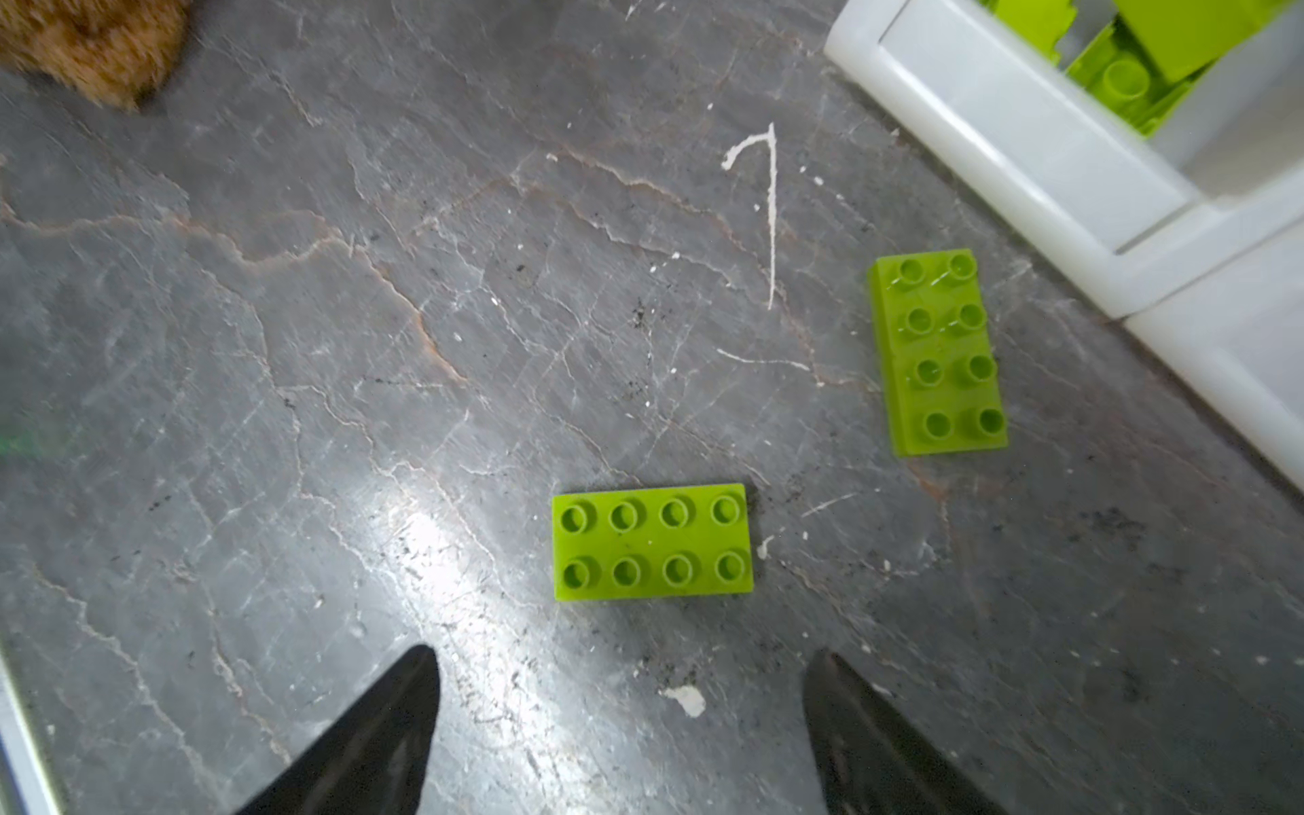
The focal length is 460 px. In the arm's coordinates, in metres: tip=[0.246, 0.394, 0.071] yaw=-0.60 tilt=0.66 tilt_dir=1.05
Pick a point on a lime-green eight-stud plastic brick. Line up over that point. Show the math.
Lime-green eight-stud plastic brick: pixel (640, 545)
Where the gripper would land: (632, 604)
Offset right in the picture ≈ 0.003 m
Offset up in the picture ≈ 0.019 m
Picture right, in the arm's axes = (cos(yaw), sin(yaw)) = (cos(-0.60), sin(-0.60)) = (0.825, -0.565)
Picture up, in the arm's axes = (-sin(yaw), cos(yaw)) = (0.565, 0.825)
Move = offset right × picture right + offset up × picture up = 0.003 × (0.825, -0.565) + 0.019 × (0.565, 0.825) = (0.013, 0.014) m
New position = tip + move = (0.246, 0.394) + (0.013, 0.014) = (0.259, 0.408) m
Distance to move = √(0.013² + 0.014²) = 0.019 m
Already lined up (within 0.02 m)? 0.019 < 0.02, so yes
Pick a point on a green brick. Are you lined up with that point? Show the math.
Green brick: pixel (930, 315)
Where the gripper would land: (632, 604)
Offset right in the picture ≈ 0.098 m
Offset up in the picture ≈ 0.087 m
Picture right, in the arm's axes = (cos(yaw), sin(yaw)) = (cos(-0.60), sin(-0.60)) = (0.825, -0.565)
Picture up, in the arm's axes = (-sin(yaw), cos(yaw)) = (0.565, 0.825)
Move = offset right × picture right + offset up × picture up = 0.098 × (0.825, -0.565) + 0.087 × (0.565, 0.825) = (0.130, 0.016) m
New position = tip + move = (0.246, 0.394) + (0.130, 0.016) = (0.376, 0.410) m
Distance to move = √(0.130² + 0.016²) = 0.131 m
Lined up (within 0.02 m)? 0.131 ≥ 0.02, so no
